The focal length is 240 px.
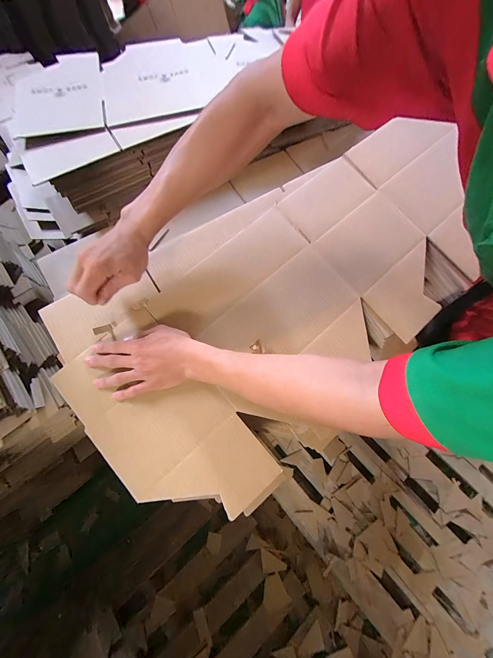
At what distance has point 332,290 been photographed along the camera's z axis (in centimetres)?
43.8

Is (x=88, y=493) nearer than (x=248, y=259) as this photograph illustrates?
No

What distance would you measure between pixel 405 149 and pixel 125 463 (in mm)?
803

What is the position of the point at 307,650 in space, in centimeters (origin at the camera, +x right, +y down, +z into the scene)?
(24.1, 126.3, 91.1)

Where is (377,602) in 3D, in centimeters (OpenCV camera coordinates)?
(53.8, 112.1, 95.1)

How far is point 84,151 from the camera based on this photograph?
542 millimetres

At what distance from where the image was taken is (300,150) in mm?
649

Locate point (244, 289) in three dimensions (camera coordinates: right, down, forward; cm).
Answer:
(-0.3, -7.0, 42.6)

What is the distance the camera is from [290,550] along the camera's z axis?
1.030 m

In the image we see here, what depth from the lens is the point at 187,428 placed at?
37.8 cm

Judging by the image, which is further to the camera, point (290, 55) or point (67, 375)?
point (67, 375)

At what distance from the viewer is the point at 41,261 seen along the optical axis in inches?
20.64

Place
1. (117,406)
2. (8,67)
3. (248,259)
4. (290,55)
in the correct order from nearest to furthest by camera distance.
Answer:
(290,55) → (117,406) → (248,259) → (8,67)

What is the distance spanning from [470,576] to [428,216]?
1.418m

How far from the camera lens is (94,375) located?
38.2cm

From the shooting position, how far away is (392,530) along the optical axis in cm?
101.8

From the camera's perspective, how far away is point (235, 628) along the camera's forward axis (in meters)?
0.924

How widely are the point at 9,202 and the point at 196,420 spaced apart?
4.196 feet

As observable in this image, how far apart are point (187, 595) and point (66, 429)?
34.40 inches

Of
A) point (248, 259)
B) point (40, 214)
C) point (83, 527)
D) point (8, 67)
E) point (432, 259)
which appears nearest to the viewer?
point (248, 259)

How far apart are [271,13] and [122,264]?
6.541 feet

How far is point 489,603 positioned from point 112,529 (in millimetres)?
1637

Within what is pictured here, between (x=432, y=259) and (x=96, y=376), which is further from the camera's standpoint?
(x=432, y=259)
